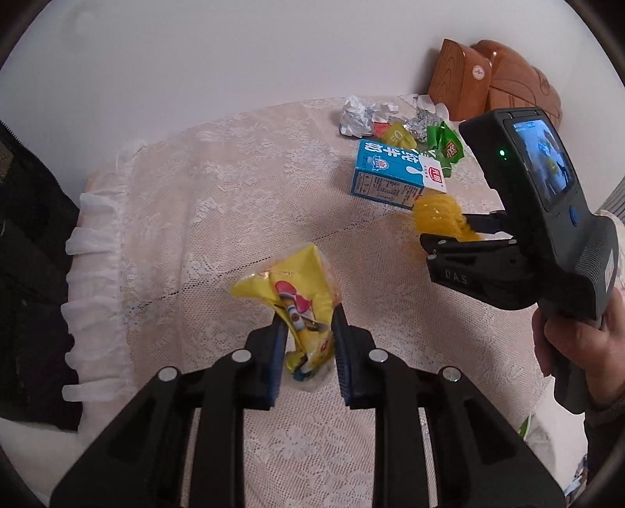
Looking at this photo, what's the depth of the spot at x=447, y=332? Report lengths in m. Just the number.
Answer: 0.186
quick q: the spot at x=125, y=160 under 0.6 metres from the cam?
Answer: yes
Pick the nearer of the spot at x=505, y=260 and the spot at x=280, y=140.
Answer: spot at x=505, y=260
